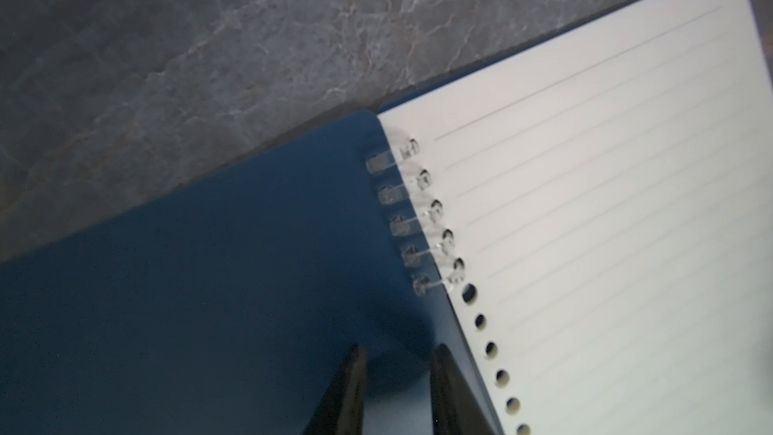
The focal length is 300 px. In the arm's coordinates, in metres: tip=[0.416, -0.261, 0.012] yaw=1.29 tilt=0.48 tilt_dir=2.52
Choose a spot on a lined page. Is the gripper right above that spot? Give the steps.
Lined page: pixel (635, 225)
Going straight down, the gripper lands at: (400, 352)
Offset right in the picture: about 0.088 m
Offset up in the picture: about 0.036 m
Picture right, in the arm's axes = (cos(yaw), sin(yaw)) = (cos(1.29), sin(1.29)) = (0.277, 0.961)
Picture up, in the arm's axes = (-sin(yaw), cos(yaw)) = (-0.961, 0.277)
Move = offset right * picture right + offset up * picture up = 0.088 * (0.277, 0.961) + 0.036 * (-0.961, 0.277) = (-0.010, 0.095) m
New position = tip + move = (0.416, -0.261) + (-0.010, 0.095) = (0.406, -0.166) m
Length of the move = sqrt((-0.010)^2 + 0.095^2) = 0.096 m
Lined up (within 0.02 m)? 0.096 >= 0.02, so no
